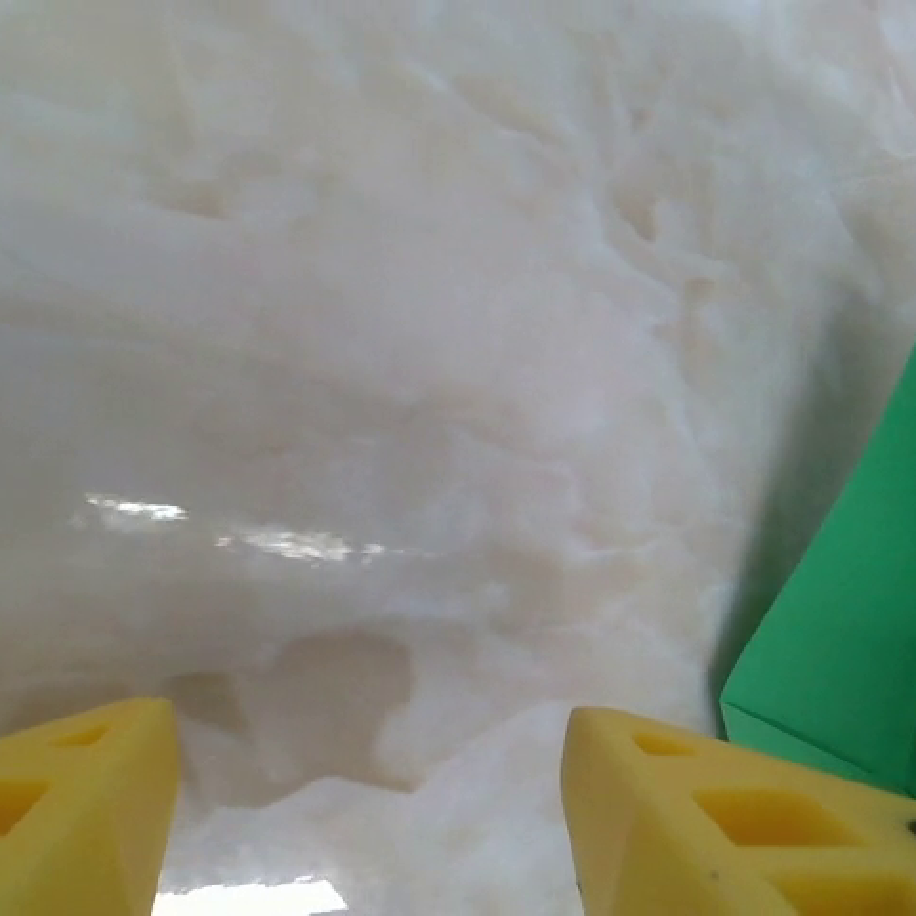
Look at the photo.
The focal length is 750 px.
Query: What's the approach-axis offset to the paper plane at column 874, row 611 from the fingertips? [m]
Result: 0.055
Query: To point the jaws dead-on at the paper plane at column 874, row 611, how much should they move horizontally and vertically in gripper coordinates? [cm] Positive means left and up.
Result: -10.3, -2.2
